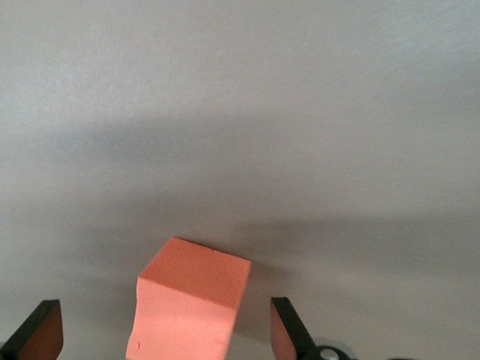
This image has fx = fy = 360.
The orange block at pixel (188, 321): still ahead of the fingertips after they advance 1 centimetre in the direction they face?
yes

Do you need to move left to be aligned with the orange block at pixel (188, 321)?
no

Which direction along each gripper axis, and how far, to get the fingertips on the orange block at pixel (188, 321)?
right: 1.0 cm; down: 2.7 cm; forward: 3.4 cm

